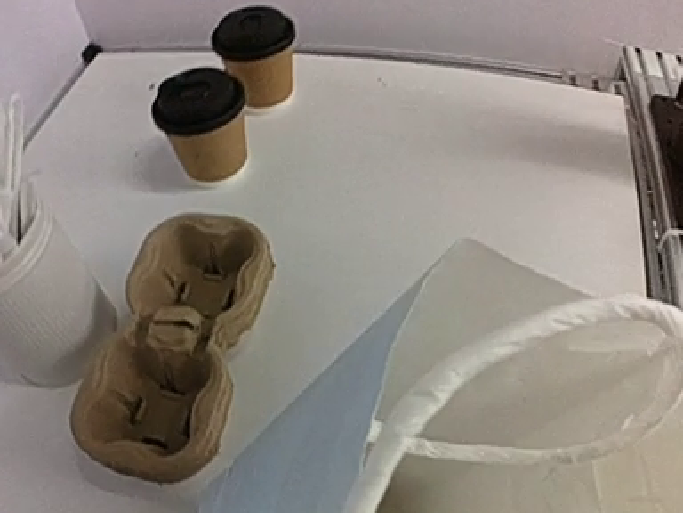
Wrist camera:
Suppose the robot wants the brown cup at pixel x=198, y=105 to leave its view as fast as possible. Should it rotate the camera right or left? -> right
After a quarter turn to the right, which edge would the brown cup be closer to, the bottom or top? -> top
